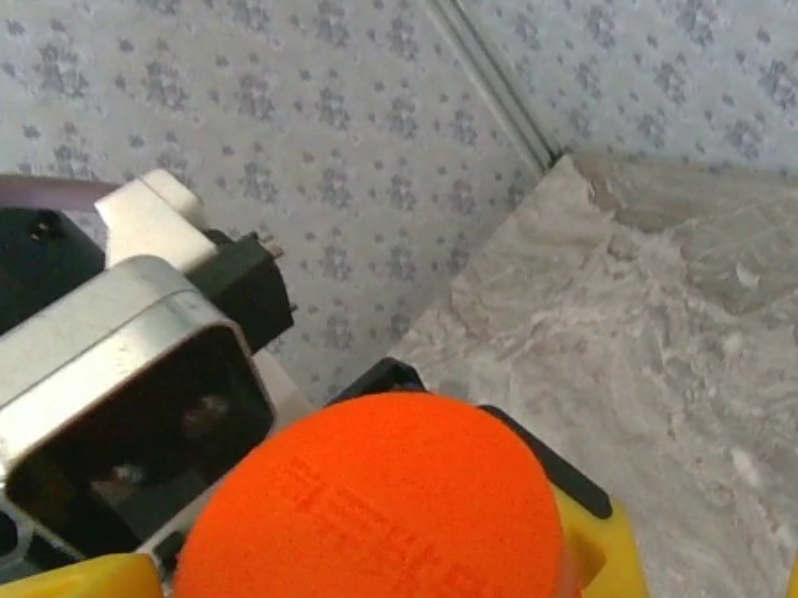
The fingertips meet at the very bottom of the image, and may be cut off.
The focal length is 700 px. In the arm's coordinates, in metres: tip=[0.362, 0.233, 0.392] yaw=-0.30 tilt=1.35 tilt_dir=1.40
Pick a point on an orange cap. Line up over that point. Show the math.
Orange cap: pixel (377, 595)
Spot straight below the gripper: (476, 582)
Offset right in the picture ~ -0.002 m
Offset up in the picture ~ -0.009 m
Picture right, in the arm's axes = (cos(yaw), sin(yaw)) = (cos(-0.30), sin(-0.30)) = (0.955, -0.296)
Picture up, in the arm's axes = (-sin(yaw), cos(yaw)) = (0.296, 0.955)
Move = offset right * picture right + offset up * picture up = -0.002 * (0.955, -0.296) + (-0.009) * (0.296, 0.955) = (-0.005, -0.008) m
Goal = tip + move = (0.362, 0.233) + (-0.005, -0.008) = (0.357, 0.225) m
Length of the move = sqrt((-0.005)**2 + (-0.008)**2) = 0.009 m
Lined up already (within 0.02 m)? 0.009 < 0.02, so yes
